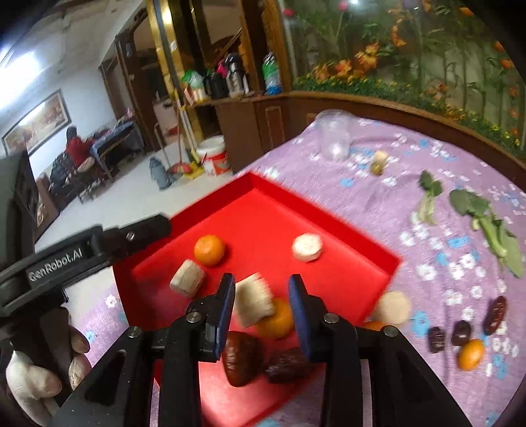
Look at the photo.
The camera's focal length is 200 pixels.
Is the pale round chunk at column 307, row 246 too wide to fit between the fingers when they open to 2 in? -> no
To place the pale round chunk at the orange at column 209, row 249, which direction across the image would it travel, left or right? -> left
